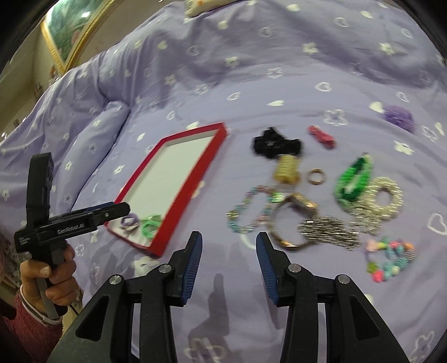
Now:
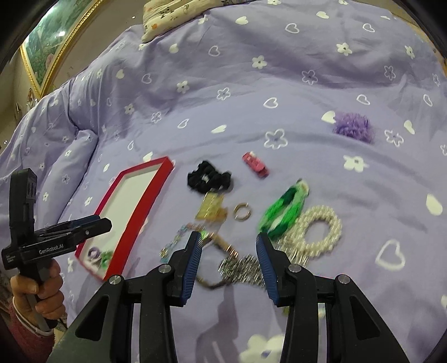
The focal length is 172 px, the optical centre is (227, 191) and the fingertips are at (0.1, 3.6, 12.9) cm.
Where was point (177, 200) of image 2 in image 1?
[240, 164]
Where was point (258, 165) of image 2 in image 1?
[326, 136]
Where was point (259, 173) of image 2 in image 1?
[326, 144]
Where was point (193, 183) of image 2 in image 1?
[260, 147]
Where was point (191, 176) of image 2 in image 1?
[258, 140]
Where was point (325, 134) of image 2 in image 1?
[378, 120]
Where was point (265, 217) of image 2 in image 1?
[339, 182]
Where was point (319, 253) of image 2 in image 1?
[388, 215]
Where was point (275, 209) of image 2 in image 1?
[348, 176]
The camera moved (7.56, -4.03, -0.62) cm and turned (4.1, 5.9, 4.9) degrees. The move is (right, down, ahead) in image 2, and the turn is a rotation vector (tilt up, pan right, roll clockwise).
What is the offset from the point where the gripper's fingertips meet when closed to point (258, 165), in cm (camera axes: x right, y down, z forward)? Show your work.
Match in image 1: (326, 136)
Lens distortion: too large to triangulate
Estimated depth ≈ 24.9 cm
Right of the camera ≈ 4.7 cm
Down from the camera ≈ -3.9 cm
Offset = (right, down, depth) − fingertips = (4.7, -3.9, 24.9) − (0.1, 3.6, 12.9) = (4.6, -7.5, 12.0) cm
If I closed now, would that point be between the fingertips? no
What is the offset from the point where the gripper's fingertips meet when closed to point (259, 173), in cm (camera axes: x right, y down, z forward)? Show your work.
Match in image 1: (326, 144)
Lens distortion: too large to triangulate
Estimated depth ≈ 24.8 cm
Right of the camera = (x − centre x) × depth / focal length = (259 − 227) × 24.8 / 172 = 4.6 cm
Down from the camera = (y − centre y) × depth / focal length = (173 − 191) × 24.8 / 172 = -2.6 cm
Offset = (right, down, depth) − fingertips = (4.6, -2.6, 24.8) − (0.1, 3.6, 12.9) = (4.5, -6.2, 11.9) cm
If I closed now, would that point be between the fingertips? no
